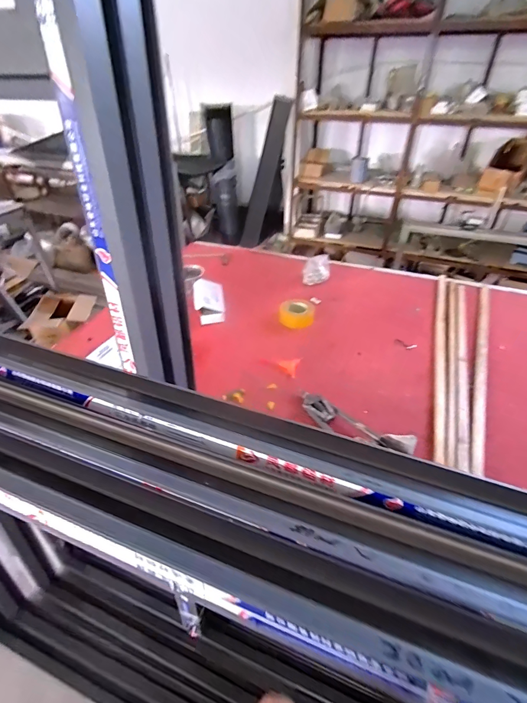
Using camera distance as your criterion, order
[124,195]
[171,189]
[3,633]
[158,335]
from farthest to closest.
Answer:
1. [3,633]
2. [158,335]
3. [171,189]
4. [124,195]

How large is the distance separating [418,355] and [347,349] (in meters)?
0.23

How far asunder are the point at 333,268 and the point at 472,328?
0.62 m

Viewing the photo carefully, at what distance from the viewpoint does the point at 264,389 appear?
1.06 metres

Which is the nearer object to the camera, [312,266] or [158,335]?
[158,335]

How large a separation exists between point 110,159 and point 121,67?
9.2cm

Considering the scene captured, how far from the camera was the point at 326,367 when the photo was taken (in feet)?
3.63

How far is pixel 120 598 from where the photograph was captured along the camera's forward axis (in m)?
1.31

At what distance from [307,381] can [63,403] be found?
0.69 metres

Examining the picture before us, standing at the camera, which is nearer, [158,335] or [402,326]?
[158,335]

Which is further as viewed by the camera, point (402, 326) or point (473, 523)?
point (402, 326)

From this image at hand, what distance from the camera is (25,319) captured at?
2361 mm

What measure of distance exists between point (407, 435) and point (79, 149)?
34.57 inches

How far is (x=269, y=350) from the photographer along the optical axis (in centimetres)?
120.2

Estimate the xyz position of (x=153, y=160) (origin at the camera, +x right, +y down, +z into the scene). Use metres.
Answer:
(-0.144, -0.249, 0.455)

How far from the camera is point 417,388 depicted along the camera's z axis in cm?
103.4

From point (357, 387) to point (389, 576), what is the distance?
2.385ft

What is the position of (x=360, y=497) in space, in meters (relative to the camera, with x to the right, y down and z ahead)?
(0.113, 0.169, 0.405)

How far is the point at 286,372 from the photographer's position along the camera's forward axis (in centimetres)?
110.1

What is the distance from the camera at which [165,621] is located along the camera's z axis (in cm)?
128.3

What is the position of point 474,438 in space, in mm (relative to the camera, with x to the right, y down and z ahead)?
(547, 224, 903)

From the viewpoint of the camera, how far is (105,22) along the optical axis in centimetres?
34.0

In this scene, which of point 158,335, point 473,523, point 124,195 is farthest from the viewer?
point 158,335
